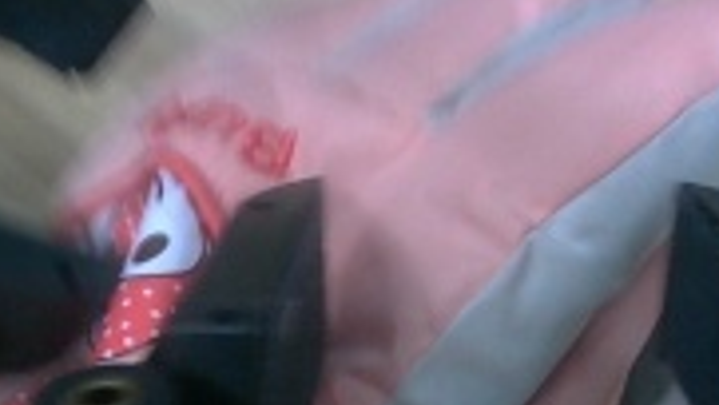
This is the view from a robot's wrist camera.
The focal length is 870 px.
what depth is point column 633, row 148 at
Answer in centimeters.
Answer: 9.4
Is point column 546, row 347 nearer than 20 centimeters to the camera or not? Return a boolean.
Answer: true
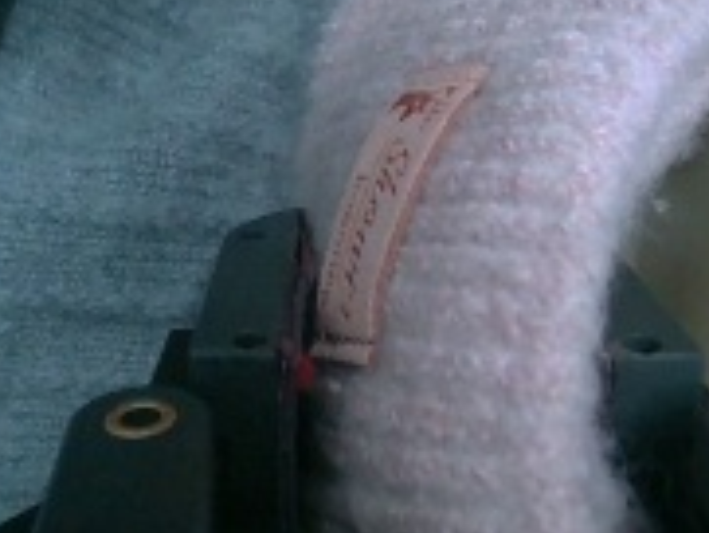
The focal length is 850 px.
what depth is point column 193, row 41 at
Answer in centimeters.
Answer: 14.6
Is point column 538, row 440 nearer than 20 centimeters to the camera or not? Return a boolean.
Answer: true
